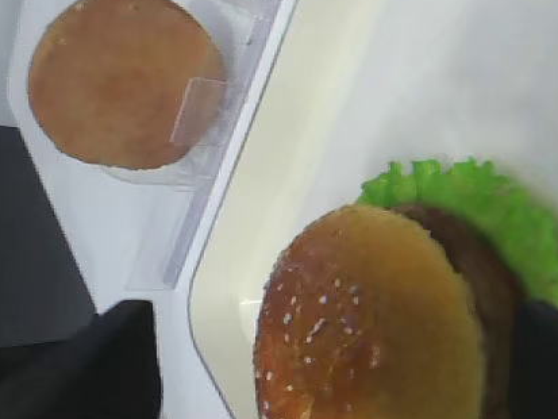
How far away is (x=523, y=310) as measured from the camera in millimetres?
112

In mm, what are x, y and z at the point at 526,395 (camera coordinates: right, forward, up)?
(42, 109, -31)

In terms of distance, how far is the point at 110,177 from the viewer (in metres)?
0.523

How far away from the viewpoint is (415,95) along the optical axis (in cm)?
25.7

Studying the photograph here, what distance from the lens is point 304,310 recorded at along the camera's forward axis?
7.59 inches

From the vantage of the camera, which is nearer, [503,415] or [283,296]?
[503,415]

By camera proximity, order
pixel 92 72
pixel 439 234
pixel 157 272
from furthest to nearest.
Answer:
pixel 157 272, pixel 92 72, pixel 439 234

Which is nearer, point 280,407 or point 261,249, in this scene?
point 280,407

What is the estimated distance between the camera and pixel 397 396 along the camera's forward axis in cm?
16.8

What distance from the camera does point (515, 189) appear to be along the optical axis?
0.644 ft

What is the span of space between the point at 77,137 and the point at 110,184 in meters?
0.177

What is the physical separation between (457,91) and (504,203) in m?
0.059

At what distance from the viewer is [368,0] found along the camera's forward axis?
27.6cm

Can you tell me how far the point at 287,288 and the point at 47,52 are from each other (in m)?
0.190

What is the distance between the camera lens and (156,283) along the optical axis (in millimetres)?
452

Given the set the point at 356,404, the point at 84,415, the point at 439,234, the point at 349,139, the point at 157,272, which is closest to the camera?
the point at 84,415

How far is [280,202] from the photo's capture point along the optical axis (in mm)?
326

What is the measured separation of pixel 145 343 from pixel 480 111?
0.525 feet

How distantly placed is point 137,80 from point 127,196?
16.5 centimetres

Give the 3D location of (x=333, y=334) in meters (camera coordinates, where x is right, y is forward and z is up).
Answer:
(0.015, 0.181, -0.034)

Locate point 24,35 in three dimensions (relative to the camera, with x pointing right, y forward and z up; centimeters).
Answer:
(-27.1, 74.0, 18.7)

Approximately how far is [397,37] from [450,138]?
0.170 ft

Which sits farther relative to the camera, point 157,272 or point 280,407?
point 157,272
